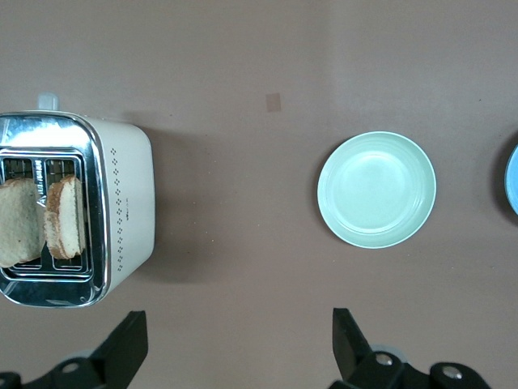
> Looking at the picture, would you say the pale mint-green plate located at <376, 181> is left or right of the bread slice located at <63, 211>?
right
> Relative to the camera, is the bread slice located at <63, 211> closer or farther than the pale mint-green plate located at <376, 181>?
closer
